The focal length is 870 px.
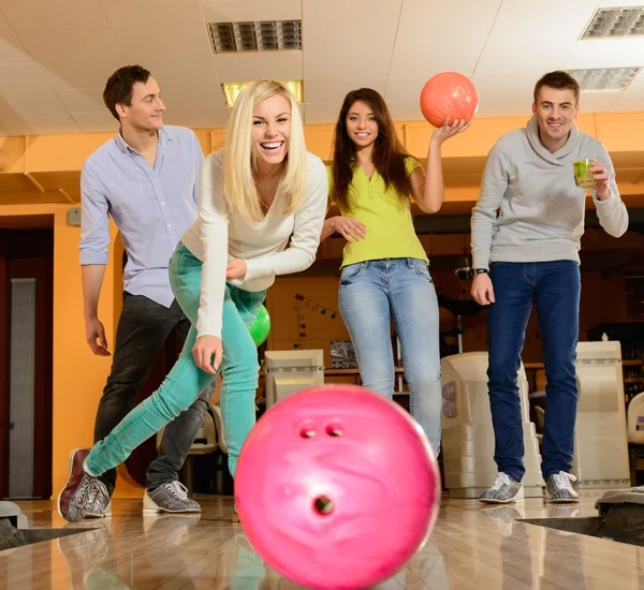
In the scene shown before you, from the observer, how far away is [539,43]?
6.31 metres

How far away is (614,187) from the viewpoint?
11.9 feet

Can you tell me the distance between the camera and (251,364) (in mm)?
2535

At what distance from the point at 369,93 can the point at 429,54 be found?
3.38 meters

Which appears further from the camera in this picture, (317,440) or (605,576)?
(605,576)

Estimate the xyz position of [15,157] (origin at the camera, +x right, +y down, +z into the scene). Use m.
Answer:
(-2.73, -1.23, 7.74)

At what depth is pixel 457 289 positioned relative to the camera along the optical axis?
13.4 metres

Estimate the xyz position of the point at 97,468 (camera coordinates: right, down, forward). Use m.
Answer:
(-0.76, 0.59, 2.95)

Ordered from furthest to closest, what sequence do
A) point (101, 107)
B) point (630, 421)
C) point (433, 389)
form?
point (101, 107)
point (630, 421)
point (433, 389)

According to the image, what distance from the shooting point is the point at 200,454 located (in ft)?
22.7

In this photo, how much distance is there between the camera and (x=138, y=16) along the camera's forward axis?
5.74 m

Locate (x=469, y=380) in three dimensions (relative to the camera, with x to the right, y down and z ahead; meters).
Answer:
(0.87, 0.50, 5.12)

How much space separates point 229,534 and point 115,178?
1718 millimetres

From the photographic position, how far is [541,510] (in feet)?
10.1

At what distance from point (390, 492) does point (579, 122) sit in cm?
721

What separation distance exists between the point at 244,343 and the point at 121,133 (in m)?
1.52

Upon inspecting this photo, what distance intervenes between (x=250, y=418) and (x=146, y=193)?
1.33m

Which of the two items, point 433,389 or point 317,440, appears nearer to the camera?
point 317,440

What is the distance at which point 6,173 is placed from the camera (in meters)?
7.75

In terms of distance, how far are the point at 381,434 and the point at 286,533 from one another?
0.60 ft

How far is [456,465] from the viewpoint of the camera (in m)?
5.02

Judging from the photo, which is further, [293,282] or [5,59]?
[293,282]

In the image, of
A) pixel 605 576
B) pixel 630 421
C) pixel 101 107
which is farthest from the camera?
pixel 101 107
